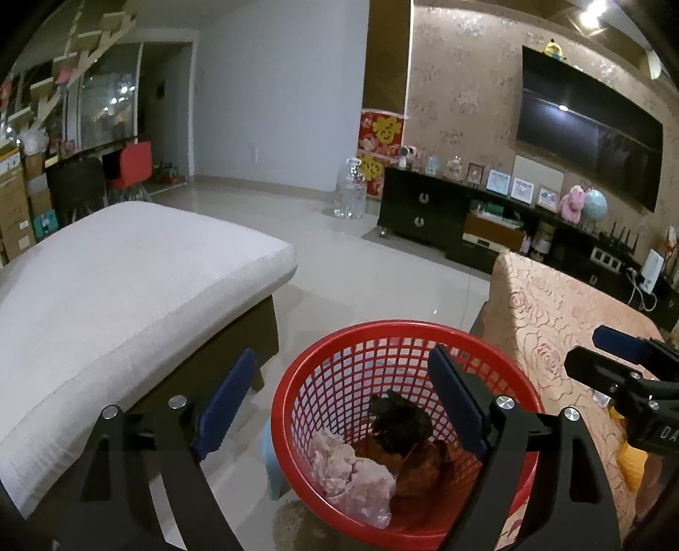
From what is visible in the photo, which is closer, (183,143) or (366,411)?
(366,411)

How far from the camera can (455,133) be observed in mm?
1435

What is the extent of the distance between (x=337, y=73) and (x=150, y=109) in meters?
3.568

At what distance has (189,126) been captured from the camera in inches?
101.17

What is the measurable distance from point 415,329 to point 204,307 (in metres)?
0.268

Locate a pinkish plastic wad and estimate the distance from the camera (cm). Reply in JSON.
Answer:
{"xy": [348, 470], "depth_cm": 18.4}

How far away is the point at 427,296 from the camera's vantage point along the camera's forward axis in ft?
3.618

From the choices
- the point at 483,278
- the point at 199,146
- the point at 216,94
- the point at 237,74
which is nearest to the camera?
the point at 483,278

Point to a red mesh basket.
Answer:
(340,351)

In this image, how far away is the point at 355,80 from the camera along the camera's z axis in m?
1.554

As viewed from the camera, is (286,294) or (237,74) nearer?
(286,294)

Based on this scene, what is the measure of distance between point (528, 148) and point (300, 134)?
180.1 cm

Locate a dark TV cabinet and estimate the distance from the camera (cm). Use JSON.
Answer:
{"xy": [429, 207], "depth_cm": 135.2}

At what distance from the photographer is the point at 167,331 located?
27.1 centimetres

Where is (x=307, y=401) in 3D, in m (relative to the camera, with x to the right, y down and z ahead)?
(-0.028, 0.100, 0.204)

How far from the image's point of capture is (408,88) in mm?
1419

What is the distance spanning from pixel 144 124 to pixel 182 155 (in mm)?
1603

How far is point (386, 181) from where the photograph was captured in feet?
4.579

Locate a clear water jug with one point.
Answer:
(350, 190)

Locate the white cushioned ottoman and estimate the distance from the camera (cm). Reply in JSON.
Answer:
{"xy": [127, 288], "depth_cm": 29.4}

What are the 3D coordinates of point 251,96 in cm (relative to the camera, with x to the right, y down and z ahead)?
(-87.3, -184.8, 201.6)

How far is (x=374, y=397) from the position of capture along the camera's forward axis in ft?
0.874
